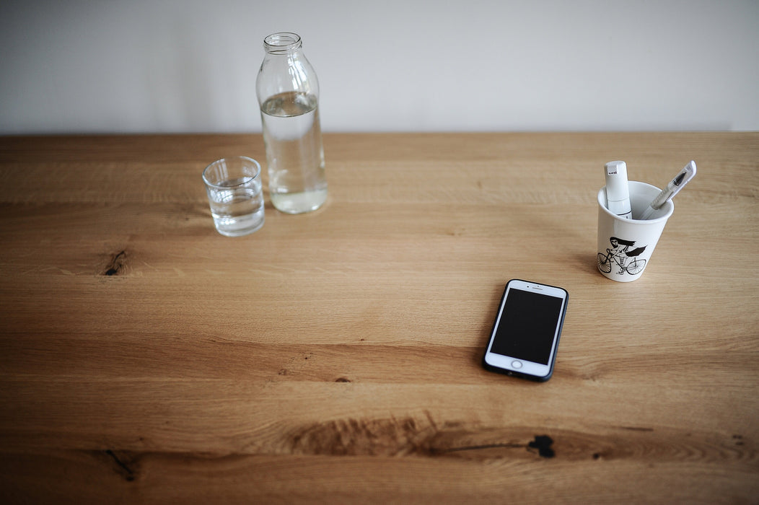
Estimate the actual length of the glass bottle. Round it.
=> At full length, the glass bottle measures close to 9 inches.
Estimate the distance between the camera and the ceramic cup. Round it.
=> From the lens, the ceramic cup is about 31 inches away.
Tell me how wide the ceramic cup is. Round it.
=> For the ceramic cup, the width is 3 inches.
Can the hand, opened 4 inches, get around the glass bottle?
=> yes
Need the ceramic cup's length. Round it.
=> Along its longest axis, the ceramic cup measures 5 inches.
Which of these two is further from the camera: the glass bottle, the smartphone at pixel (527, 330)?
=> When the glass bottle and the smartphone at pixel (527, 330) are compared by camera distance, the farther is the glass bottle.
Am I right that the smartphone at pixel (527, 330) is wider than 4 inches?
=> no
